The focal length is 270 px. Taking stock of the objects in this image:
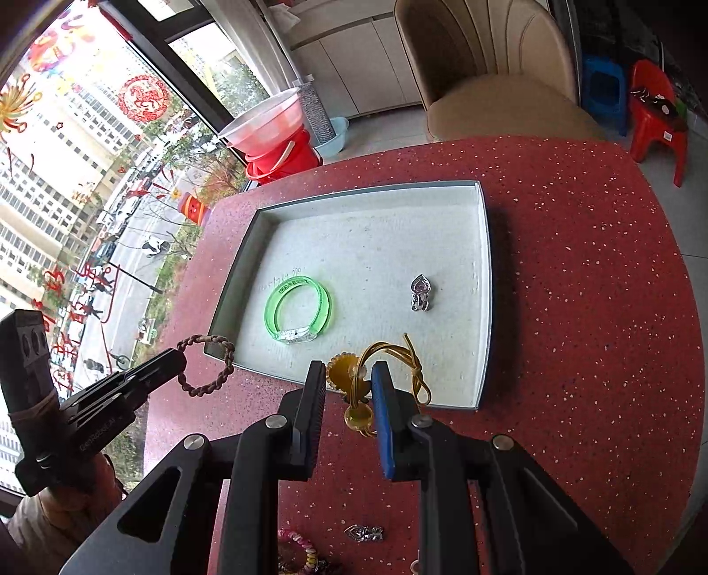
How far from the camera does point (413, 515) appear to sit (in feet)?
0.55

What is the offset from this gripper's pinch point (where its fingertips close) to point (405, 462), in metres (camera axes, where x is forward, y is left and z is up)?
(-0.065, -0.015, -0.008)

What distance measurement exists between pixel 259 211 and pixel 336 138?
3.918ft

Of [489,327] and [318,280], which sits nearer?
[489,327]

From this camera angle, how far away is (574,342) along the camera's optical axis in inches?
6.61

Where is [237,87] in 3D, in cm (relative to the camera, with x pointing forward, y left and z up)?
(104.4, 59.7, 117.0)

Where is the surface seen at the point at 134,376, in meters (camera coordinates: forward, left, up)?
(0.146, 0.154, -0.053)

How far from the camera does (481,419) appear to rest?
181 mm

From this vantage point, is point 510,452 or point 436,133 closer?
point 510,452

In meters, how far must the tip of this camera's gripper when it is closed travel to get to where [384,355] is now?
0.11

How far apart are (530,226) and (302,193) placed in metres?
0.32

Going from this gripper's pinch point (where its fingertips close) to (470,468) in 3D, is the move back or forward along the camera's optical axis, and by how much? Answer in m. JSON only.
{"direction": "back", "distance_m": 0.067}

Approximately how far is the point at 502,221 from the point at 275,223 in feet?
0.97

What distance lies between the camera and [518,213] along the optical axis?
0.23 meters

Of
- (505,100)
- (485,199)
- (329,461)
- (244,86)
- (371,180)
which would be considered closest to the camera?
(329,461)

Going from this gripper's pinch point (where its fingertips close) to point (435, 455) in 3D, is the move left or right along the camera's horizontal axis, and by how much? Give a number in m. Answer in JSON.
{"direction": "right", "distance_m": 0.022}

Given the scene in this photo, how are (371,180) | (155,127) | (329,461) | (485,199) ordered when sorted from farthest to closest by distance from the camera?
(155,127), (371,180), (485,199), (329,461)

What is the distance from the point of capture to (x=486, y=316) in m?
0.19

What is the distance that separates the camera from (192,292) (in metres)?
0.41

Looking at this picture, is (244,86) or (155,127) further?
(244,86)

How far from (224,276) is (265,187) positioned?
0.18 meters

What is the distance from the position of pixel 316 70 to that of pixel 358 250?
142.8cm

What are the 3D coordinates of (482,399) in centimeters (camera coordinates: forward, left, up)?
(18.7, -10.7, -7.7)

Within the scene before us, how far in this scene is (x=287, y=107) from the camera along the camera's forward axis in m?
0.81

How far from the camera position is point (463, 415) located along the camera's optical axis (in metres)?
0.19

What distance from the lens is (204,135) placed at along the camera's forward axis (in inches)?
37.39

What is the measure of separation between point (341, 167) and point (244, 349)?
0.956 feet
